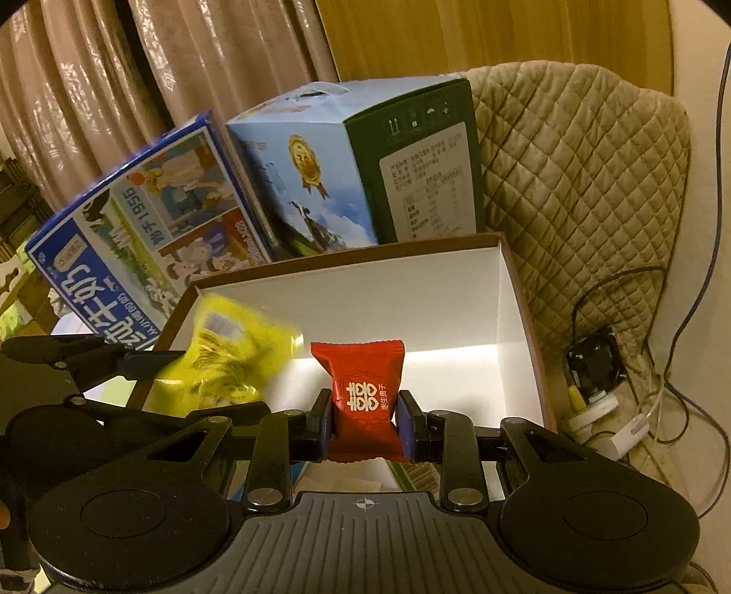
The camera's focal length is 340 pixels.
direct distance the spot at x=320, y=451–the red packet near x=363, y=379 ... 4.4 cm.
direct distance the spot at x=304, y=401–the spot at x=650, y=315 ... 60.5 cm.
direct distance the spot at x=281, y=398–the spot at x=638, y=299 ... 57.0 cm.
